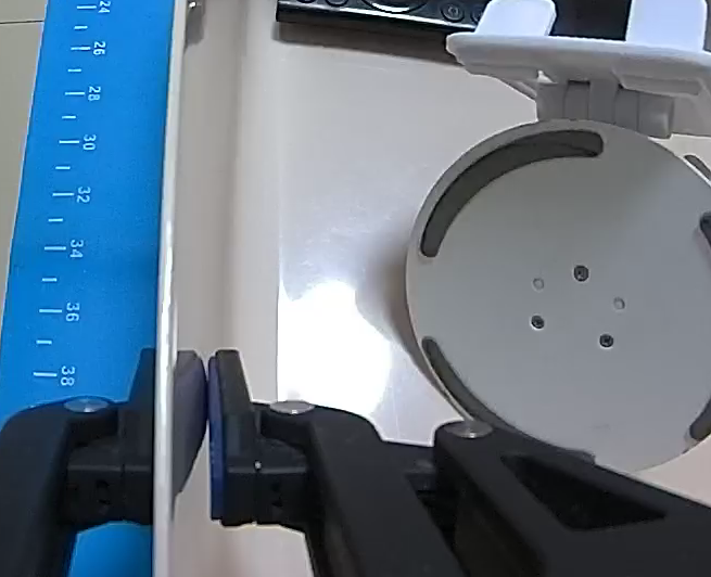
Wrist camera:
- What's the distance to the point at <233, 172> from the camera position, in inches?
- About 9.1 in.
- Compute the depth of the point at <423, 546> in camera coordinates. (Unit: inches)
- It's 2.9 in away.
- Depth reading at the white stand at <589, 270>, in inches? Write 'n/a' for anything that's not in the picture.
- Maybe 8.0 in.
